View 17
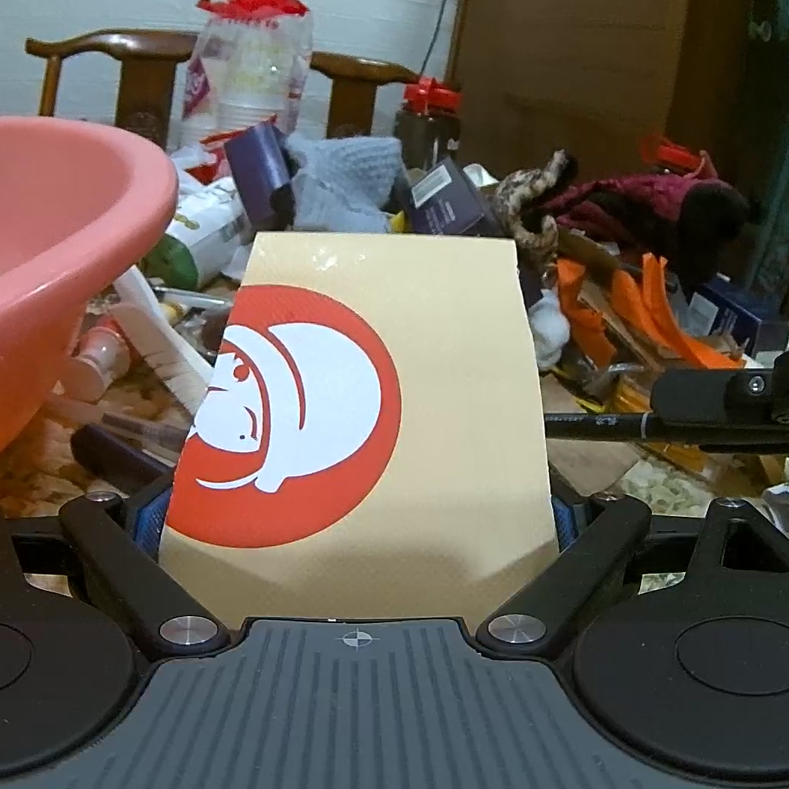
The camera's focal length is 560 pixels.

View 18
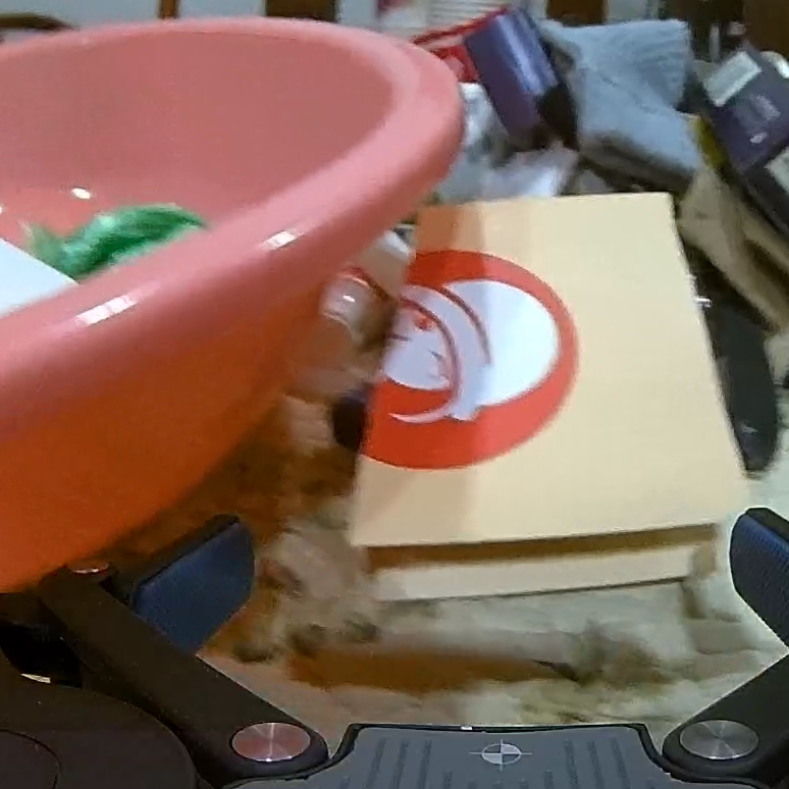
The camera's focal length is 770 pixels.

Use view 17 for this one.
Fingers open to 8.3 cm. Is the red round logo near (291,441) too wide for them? No.
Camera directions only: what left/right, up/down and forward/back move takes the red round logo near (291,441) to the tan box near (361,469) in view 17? Right by 1.5 cm, down by 0.5 cm and back by 0.4 cm.
